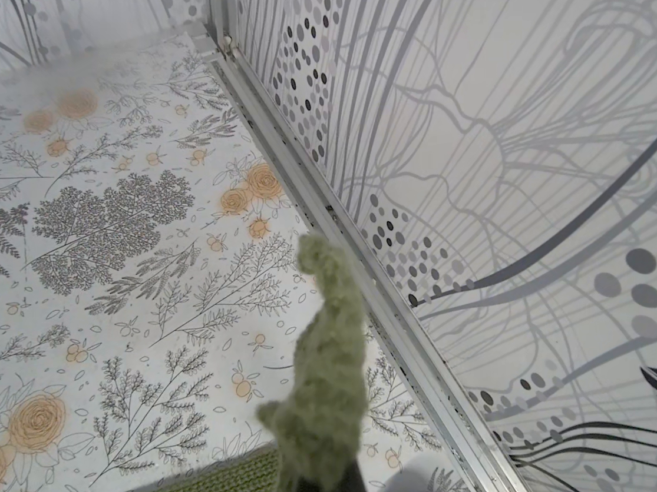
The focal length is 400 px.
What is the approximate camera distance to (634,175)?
0.203 metres

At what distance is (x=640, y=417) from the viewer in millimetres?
257

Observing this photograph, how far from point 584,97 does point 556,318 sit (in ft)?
0.477

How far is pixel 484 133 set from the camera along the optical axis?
27.4cm

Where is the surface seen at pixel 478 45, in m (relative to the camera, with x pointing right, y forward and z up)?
(0.095, 0.250, 0.119)

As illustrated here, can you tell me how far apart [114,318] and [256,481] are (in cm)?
17.7

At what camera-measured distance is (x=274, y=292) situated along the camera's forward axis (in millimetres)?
383

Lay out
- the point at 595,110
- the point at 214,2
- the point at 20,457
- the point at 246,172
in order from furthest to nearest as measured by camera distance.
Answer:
the point at 214,2, the point at 246,172, the point at 20,457, the point at 595,110

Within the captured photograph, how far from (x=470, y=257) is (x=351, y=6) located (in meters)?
0.222

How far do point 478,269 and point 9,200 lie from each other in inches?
17.12

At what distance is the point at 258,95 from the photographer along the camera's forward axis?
0.526m

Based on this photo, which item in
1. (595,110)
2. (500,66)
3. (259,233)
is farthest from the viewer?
(259,233)

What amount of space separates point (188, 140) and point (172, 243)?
118 mm

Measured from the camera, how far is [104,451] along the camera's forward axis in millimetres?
309

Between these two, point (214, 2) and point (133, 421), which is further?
point (214, 2)

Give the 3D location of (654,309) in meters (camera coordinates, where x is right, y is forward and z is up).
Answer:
(0.182, 0.222, -0.033)

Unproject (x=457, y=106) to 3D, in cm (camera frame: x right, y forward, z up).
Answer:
(9.3, 28.4, 9.4)

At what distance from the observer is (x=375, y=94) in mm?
354

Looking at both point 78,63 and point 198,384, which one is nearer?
point 198,384

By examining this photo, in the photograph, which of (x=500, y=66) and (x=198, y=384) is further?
(x=198, y=384)

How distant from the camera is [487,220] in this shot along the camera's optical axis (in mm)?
303

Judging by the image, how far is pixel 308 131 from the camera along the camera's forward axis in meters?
0.490

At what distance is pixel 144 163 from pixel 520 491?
1.606 ft
